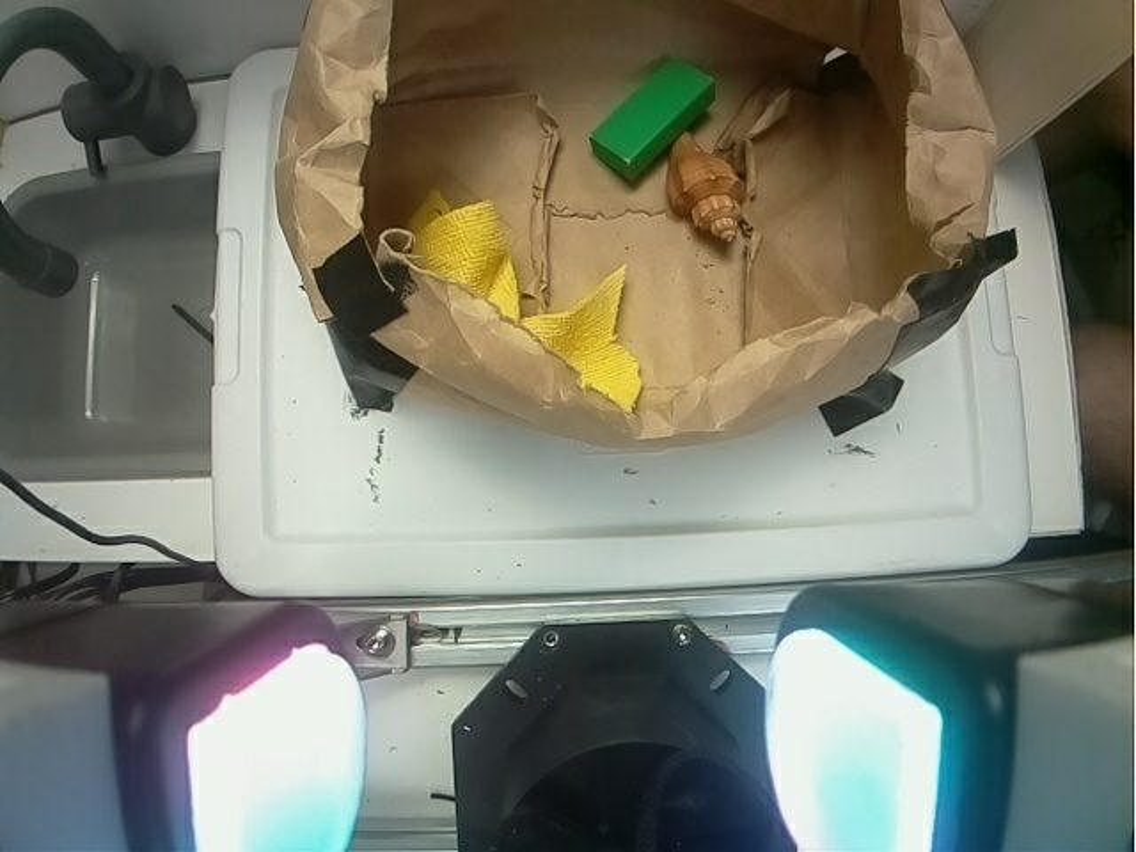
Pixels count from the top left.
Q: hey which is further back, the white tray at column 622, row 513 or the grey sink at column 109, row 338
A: The grey sink is the more distant one.
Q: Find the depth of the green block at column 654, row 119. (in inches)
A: About 11.0 in from the camera.
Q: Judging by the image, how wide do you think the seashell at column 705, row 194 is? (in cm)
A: 3.2 cm
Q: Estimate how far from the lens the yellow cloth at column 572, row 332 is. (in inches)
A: Around 10.3 in.
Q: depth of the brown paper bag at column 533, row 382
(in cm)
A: It's about 16.9 cm away.
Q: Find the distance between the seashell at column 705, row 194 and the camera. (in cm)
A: I'd estimate 27.2 cm.
